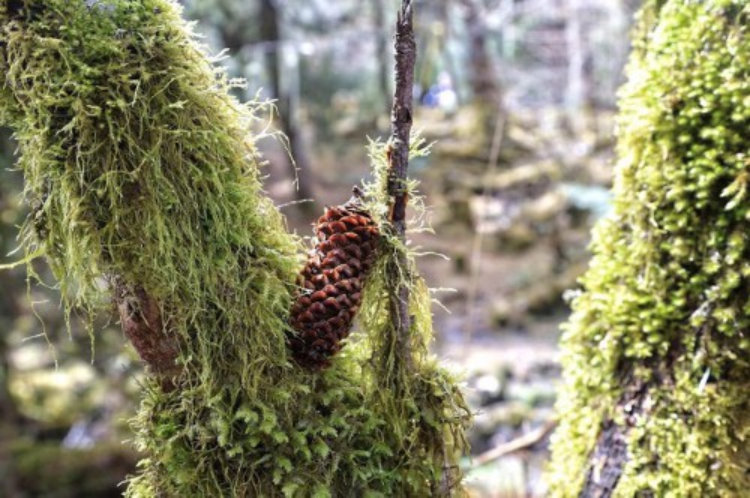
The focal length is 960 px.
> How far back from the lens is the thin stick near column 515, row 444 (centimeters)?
Maybe 81.9 cm.
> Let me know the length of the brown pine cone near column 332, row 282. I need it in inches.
It comes to about 3.3 in.
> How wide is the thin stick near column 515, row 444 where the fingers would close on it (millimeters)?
Roughly 10 mm.
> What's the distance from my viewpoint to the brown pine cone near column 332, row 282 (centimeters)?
Looks like 44.8 cm.
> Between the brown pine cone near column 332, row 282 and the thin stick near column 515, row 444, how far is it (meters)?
Straight line: 0.424 m.
